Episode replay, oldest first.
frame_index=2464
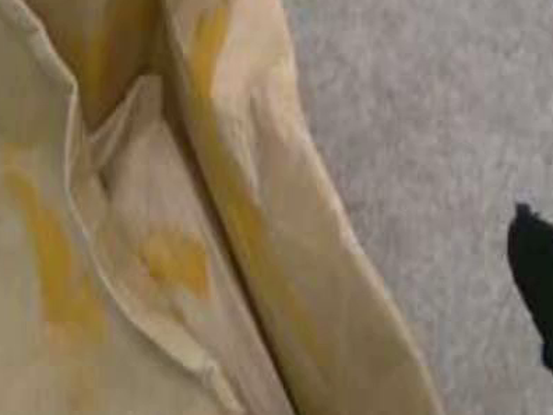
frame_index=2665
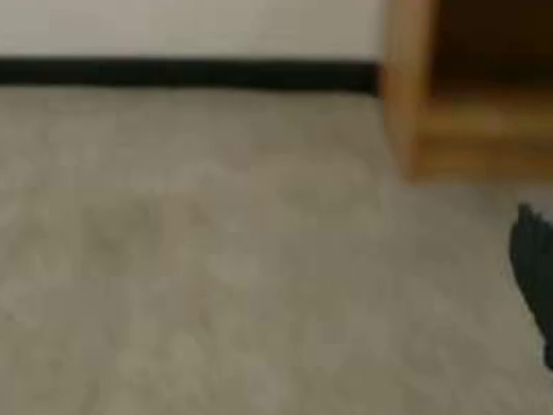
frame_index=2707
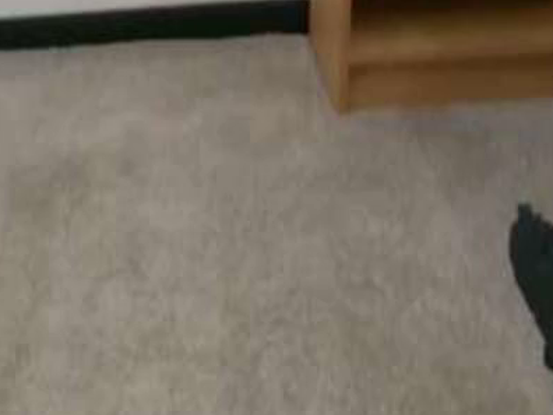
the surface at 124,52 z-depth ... 1.252 m
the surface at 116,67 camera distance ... 1.193 m
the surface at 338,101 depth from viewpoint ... 1.052 m
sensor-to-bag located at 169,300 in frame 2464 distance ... 0.186 m
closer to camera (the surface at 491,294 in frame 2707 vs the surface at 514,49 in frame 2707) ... the surface at 491,294 in frame 2707
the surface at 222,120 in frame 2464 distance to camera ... 0.166 m
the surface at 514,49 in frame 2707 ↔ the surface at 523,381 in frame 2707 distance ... 0.525 m
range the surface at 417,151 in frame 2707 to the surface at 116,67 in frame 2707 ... 0.546 m
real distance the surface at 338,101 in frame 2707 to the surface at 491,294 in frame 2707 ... 0.396 m
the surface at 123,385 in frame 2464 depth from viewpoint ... 0.165 m
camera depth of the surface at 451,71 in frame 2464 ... 0.244 m
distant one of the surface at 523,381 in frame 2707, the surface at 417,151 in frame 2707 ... the surface at 417,151 in frame 2707
